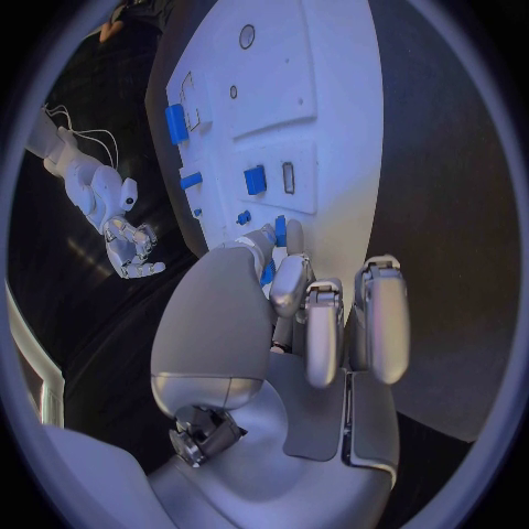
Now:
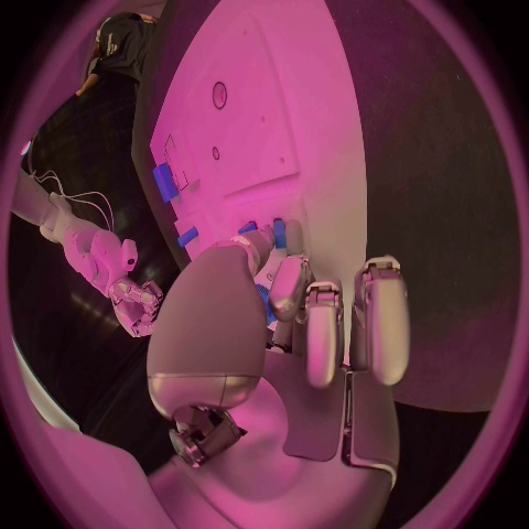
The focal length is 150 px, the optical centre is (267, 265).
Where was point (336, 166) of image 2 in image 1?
[354, 118]
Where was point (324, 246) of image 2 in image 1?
[331, 201]
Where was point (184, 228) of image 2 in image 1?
[188, 172]
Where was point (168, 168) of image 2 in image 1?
[181, 109]
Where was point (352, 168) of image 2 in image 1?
[370, 122]
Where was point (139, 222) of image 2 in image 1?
[143, 170]
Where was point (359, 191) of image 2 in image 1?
[375, 147]
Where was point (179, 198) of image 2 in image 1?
[187, 143]
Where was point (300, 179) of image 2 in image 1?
[316, 125]
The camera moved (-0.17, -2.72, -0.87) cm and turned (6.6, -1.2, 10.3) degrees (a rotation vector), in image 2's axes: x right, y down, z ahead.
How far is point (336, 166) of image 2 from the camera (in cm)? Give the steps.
In image 1: (354, 118)
Lens distortion: too large to triangulate
Estimated depth ≈ 9.4 cm
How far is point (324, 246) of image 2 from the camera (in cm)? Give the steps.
In image 1: (331, 201)
Lens distortion: too large to triangulate
Estimated depth ≈ 13.7 cm
